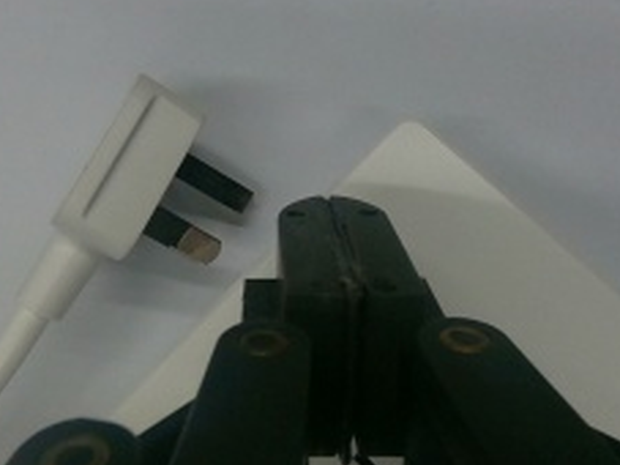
dist point (x=312, y=108) to the strip located at (x=531, y=296)?
1: 2 inches 2: 4 inches 3: 3 inches
3
dist point (x=58, y=72) to point (x=113, y=266)?
1: 2 inches 2: 3 inches
1
dist point (x=4, y=209) to point (x=594, y=162)? No need to be exact.
6 inches.
dist point (x=312, y=280) to point (x=457, y=1)?
1: 2 inches 2: 4 inches
2
Can you tell if the strip located at (x=531, y=296) is closer to the camera than point (x=58, y=72)?
1: No 2: Yes
2
What is the distance between the camera and point (x=594, y=162)?
1: 5 inches 2: 3 inches
1
Is point (x=4, y=209) at a shallower depth than point (x=312, y=280)?
1: Yes 2: No
2
